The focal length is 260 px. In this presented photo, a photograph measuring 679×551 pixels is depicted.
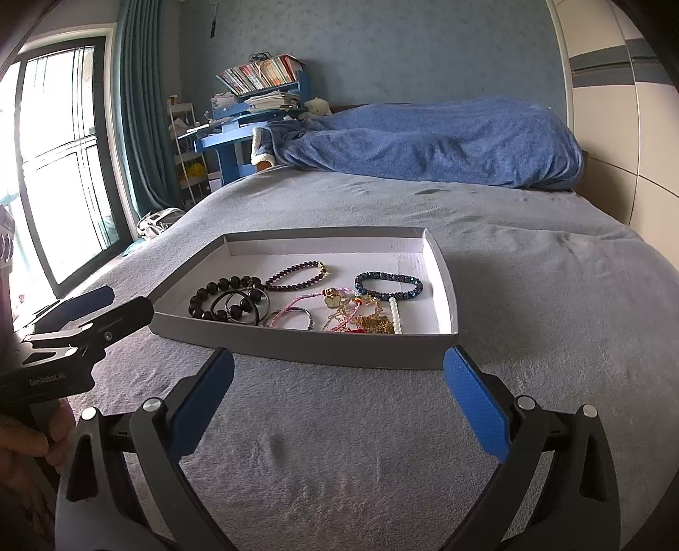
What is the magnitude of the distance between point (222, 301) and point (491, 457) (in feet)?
0.937

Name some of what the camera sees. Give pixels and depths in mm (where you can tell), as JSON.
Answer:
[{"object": "blue bead bracelet", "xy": [388, 286]}, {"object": "gold bead", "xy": [322, 268], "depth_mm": 303}, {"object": "window", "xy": [55, 170]}, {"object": "large black bead bracelet", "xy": [204, 297]}, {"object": "shallow grey cardboard tray", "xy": [297, 352], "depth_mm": 186}]

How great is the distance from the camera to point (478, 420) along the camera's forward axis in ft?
0.230

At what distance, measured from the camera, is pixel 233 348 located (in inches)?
7.87

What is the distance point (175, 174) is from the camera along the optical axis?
1.743 m

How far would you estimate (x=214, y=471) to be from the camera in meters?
0.113

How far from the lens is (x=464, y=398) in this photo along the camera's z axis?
8.5 centimetres

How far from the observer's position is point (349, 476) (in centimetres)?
11.4

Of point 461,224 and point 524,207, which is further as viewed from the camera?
point 524,207

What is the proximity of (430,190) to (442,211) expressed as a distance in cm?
16.1

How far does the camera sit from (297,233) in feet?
1.129

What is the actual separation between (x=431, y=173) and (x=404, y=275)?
0.750 meters

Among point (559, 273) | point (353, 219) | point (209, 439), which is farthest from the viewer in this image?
point (353, 219)

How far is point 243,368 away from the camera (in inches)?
7.49

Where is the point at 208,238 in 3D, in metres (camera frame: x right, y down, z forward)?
(-0.248, -0.077, 0.463)

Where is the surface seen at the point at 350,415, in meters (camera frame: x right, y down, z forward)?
(0.009, 0.088, 0.150)

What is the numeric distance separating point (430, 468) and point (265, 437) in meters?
0.102

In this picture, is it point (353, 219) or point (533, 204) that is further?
point (533, 204)
